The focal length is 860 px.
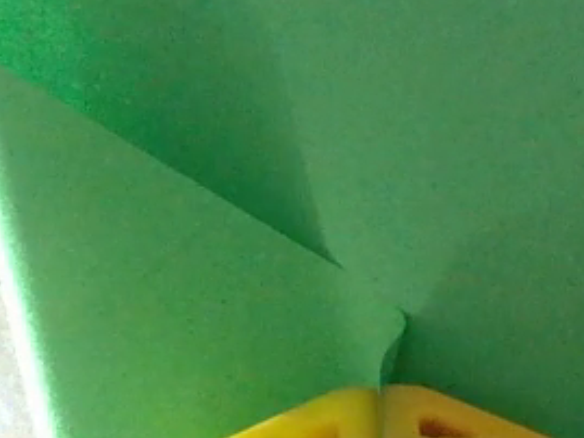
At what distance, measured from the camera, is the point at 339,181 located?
0.316 feet

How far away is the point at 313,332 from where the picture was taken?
0.10m

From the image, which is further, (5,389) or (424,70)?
(5,389)

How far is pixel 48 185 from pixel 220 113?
0.03 metres

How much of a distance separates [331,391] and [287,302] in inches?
0.44

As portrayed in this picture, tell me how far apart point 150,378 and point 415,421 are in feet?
0.13

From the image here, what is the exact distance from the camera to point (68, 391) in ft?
0.38

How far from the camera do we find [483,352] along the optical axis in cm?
9.0

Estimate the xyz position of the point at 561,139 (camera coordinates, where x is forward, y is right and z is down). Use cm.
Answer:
(8.2, 2.7, -0.8)

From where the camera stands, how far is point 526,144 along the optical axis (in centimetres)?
8.4

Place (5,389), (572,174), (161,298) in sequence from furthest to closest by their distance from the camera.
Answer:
(5,389) > (161,298) > (572,174)

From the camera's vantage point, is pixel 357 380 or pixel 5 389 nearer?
pixel 357 380

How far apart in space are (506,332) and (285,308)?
2.6cm

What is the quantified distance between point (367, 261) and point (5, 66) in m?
0.06

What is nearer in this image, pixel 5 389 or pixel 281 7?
pixel 281 7

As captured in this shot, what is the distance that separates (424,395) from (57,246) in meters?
0.06

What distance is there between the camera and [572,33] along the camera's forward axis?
8.0 centimetres

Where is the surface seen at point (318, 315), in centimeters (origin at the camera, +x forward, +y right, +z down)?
(9.9, 0.3, 1.1)

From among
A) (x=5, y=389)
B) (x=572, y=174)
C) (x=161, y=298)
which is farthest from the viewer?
(x=5, y=389)

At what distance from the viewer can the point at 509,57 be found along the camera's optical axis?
84mm

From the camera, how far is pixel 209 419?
0.349 feet

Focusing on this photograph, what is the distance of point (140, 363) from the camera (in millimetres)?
111

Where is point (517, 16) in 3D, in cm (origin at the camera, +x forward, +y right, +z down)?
(8.3, 2.3, -2.0)
